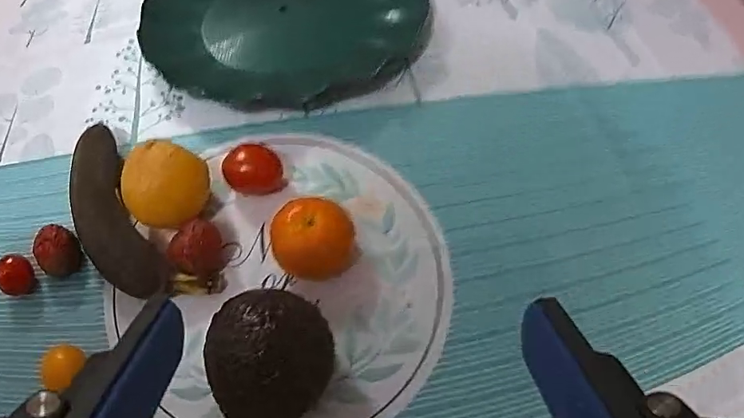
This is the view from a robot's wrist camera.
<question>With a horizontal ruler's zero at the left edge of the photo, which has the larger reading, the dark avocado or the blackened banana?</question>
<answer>The dark avocado.</answer>
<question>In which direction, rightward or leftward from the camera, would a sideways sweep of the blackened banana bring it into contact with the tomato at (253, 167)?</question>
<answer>Rightward.</answer>
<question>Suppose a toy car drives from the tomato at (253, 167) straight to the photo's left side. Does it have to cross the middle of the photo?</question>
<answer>No.</answer>
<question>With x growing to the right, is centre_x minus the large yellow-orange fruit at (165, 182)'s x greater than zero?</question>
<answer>Yes.</answer>
